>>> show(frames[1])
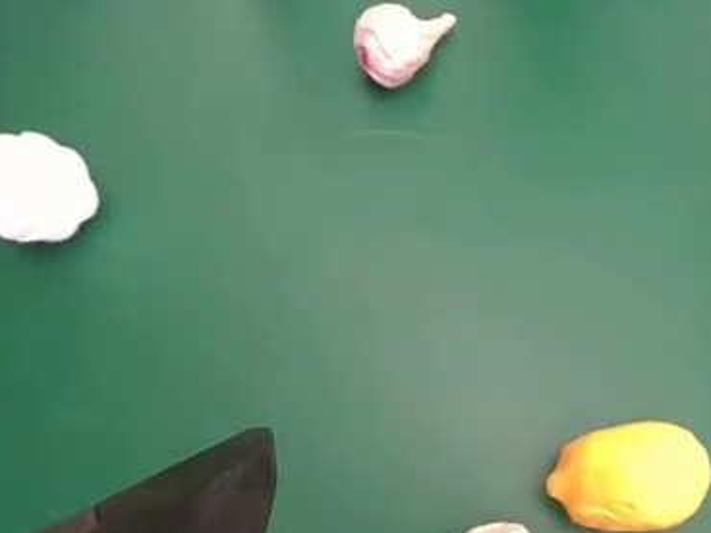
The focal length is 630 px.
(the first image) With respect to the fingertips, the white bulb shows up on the left side of the frame.
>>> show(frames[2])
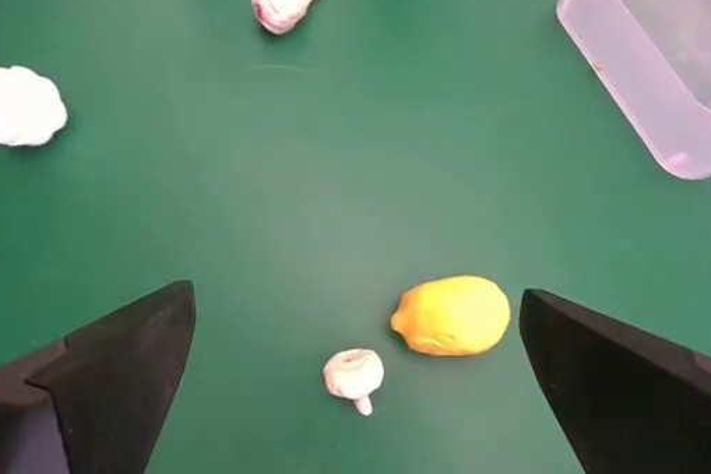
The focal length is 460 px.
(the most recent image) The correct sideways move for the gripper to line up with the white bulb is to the left.
